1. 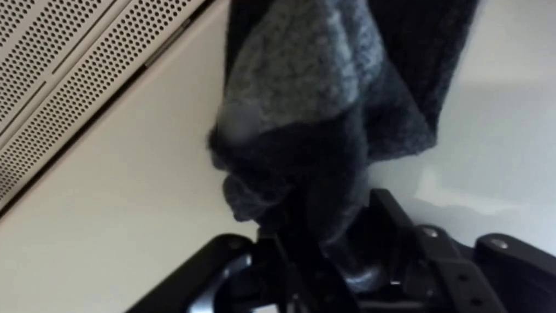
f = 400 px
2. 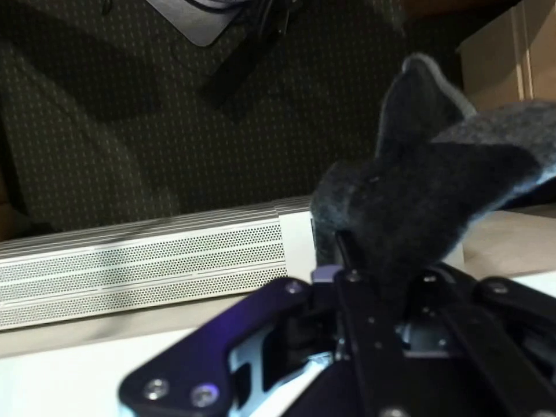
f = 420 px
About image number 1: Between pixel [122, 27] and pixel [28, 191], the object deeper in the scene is pixel [28, 191].
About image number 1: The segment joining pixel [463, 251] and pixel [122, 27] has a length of 10.9 inches.
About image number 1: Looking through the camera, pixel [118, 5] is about 11.4 inches away.
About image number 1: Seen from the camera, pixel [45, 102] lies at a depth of 13.0 inches.
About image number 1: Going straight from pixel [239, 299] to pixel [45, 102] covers 11.5 inches.
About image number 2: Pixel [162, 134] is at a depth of 52.4 inches.
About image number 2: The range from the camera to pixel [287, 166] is 53.0 inches.
